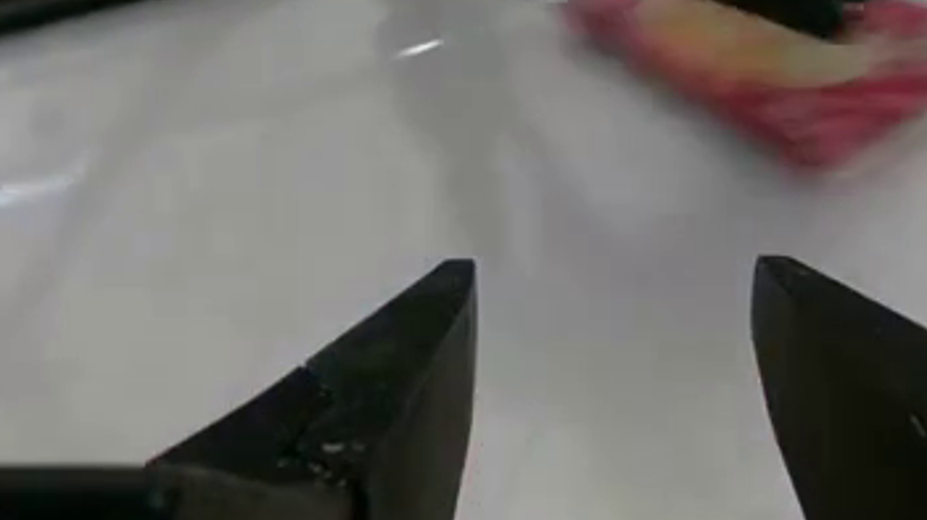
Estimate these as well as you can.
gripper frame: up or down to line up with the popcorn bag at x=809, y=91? Move down.
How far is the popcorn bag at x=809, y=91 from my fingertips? 20.7 cm from the fingertips.
